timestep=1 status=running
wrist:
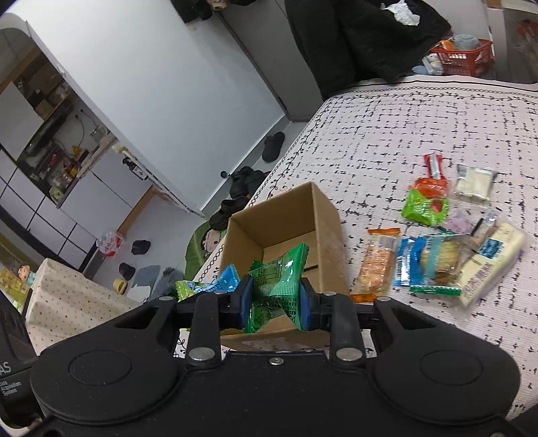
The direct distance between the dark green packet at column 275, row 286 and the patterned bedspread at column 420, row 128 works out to 17 inches.
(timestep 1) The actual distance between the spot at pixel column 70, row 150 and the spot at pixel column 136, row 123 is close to 69 inches.
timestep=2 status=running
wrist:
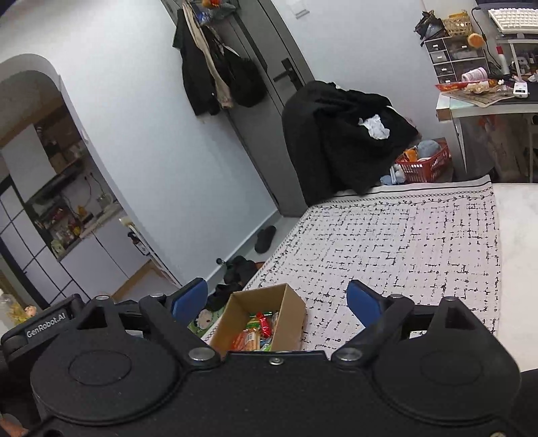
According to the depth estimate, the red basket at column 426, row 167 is 25 inches from the camera.
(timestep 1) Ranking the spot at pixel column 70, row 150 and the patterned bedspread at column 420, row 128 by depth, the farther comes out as the spot at pixel column 70, row 150.
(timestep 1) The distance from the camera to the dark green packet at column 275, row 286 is 5 inches.
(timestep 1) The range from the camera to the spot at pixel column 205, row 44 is 45 inches.
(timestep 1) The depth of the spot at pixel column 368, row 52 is 19 inches.
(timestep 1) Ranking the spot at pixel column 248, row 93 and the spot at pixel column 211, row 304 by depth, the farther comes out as the spot at pixel column 248, row 93.
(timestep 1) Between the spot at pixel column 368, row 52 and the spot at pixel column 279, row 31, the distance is 34 inches.
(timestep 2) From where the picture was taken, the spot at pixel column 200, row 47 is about 46 inches away.
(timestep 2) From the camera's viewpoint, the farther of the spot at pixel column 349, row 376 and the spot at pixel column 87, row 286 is the spot at pixel column 87, row 286.
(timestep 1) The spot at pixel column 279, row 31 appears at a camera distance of 41 inches.
